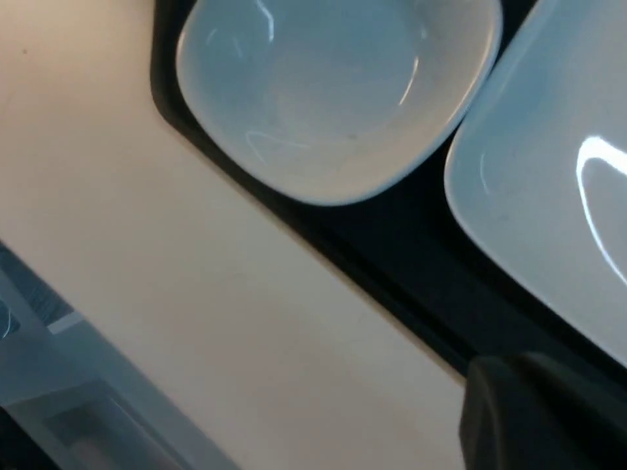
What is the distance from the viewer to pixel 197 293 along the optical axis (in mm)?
294

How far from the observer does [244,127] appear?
0.930ft

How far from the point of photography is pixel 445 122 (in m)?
0.250

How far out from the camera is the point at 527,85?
255 millimetres

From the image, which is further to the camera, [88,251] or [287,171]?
[88,251]

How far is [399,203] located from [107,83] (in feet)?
0.554

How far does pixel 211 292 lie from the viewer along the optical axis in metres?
0.291

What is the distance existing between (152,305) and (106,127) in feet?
0.322

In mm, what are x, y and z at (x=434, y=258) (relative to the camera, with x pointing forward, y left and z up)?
(263, -53, -11)

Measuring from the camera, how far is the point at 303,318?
0.912 ft

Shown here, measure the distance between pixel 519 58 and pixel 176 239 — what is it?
179mm

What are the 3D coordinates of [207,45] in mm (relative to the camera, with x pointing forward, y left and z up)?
(285, 51, 91)

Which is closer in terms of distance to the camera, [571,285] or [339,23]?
[571,285]

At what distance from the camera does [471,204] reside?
0.256m

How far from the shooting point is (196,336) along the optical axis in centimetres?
29.3

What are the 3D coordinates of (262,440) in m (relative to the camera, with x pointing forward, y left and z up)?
(0.280, 0.024, -0.098)

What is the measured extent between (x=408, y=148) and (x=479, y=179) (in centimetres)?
3.3

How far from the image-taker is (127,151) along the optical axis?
1.013 feet

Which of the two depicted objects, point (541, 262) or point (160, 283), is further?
point (160, 283)

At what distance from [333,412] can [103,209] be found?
158 mm

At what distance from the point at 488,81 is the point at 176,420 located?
0.221 meters
